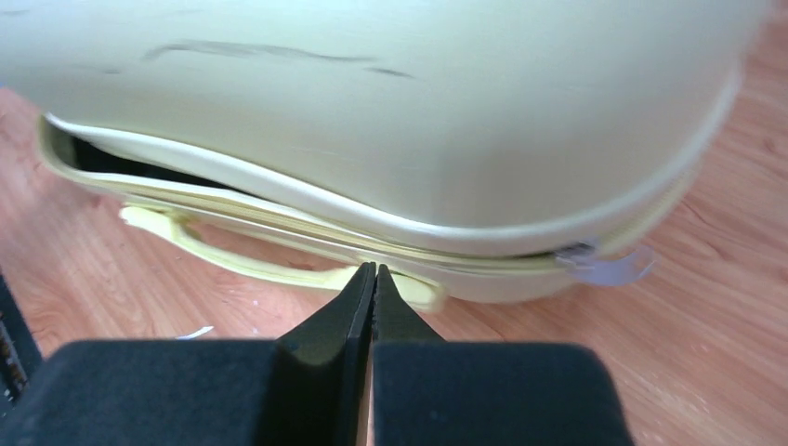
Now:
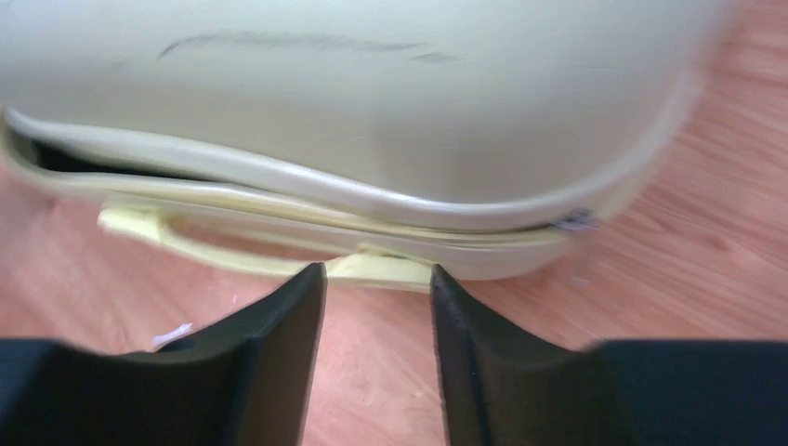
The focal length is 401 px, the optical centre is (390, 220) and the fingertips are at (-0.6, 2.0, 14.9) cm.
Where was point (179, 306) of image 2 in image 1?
[203, 307]
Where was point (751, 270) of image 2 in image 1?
out of view
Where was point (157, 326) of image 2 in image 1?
[182, 326]
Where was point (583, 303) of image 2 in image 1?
[619, 333]
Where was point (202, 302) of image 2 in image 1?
[223, 305]
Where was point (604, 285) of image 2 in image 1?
[645, 316]
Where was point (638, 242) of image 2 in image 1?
[689, 269]
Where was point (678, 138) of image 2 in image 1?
[743, 154]
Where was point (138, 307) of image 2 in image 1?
[166, 305]
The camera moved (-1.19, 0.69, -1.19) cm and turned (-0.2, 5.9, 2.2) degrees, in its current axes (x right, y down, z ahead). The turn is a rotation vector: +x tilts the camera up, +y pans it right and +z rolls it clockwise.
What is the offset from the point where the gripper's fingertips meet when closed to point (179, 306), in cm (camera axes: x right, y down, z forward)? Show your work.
Same point in image 1: (203, 307)
Lens distortion: small
With the camera's turn undone = (203, 307) rotated by (0.2, -5.9, -2.2) degrees = (154, 319)
Disparity in x = 154 - 179 = -25 px
Pixels from centre = 154 - 390 = -236 px
Depth = (focal length * move right - pixels from centre * move ahead) / disparity = (401 * (-1.19) - (-236) * (-1.19)) / (-25) = (-477.19 - 280.84) / (-25) = -758.03 / (-25) = 30.3 cm
Right of the camera ~ -16.1 cm
Down from the camera ~ 6.5 cm
From the fingertips = (right, down, depth) - fingertips = (-16.1, 6.5, 30.3) - (-0.6, 2.0, 14.9) = (-15.5, 4.5, 15.4) cm
If I closed now, would that point be between the fingertips? no
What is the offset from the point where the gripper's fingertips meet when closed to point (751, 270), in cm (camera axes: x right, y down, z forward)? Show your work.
Same point in image 1: out of view, so can't triangulate
Depth by eye ~ 23.3 cm
Right of the camera ~ 21.3 cm
Down from the camera ~ 3.0 cm
From the fingertips = (right, down, depth) - fingertips = (21.3, 3.0, 23.3) - (-0.6, 2.0, 14.9) = (21.9, 1.0, 8.4) cm
If I closed now, would that point be between the fingertips? no
